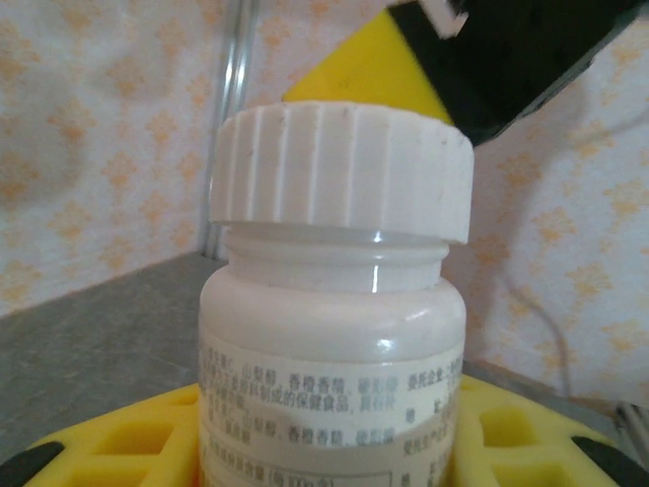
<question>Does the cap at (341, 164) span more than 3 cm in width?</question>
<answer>No</answer>
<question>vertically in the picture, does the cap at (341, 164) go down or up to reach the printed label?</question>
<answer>Down</answer>
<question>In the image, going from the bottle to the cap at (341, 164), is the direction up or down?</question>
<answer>Up</answer>
